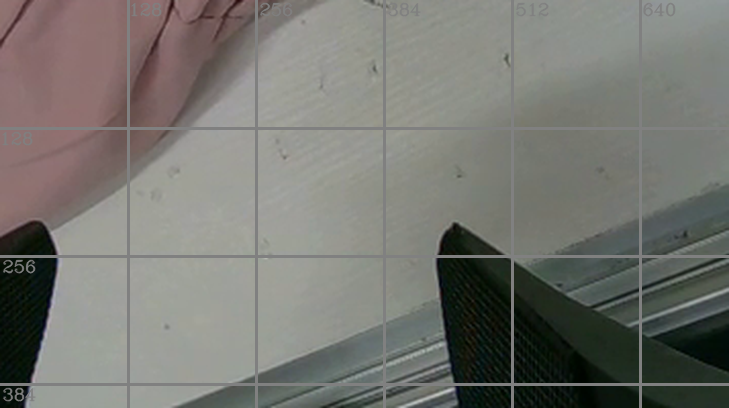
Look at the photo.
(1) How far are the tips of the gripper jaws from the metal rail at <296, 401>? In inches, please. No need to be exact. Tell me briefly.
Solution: Looks like 10 in.
